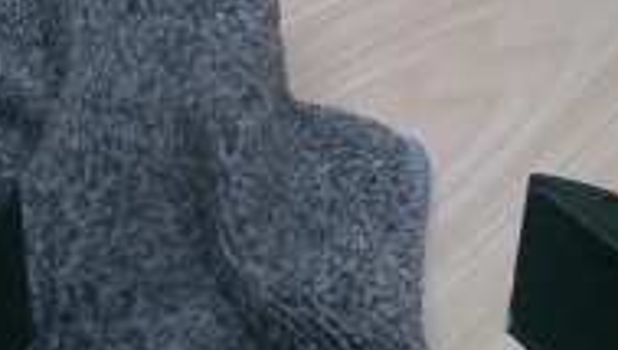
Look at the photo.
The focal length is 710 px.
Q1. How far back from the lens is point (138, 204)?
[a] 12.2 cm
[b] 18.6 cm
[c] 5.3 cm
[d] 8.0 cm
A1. [a]

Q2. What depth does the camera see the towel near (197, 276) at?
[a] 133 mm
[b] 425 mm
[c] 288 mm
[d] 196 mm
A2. [a]

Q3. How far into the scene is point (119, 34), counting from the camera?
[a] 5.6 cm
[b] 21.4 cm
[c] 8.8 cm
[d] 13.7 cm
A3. [d]

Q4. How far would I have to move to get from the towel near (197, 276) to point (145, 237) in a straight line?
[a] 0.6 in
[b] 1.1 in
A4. [a]

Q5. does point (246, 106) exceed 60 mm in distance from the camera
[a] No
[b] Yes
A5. [b]

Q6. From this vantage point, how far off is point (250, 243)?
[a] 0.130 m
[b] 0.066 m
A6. [a]

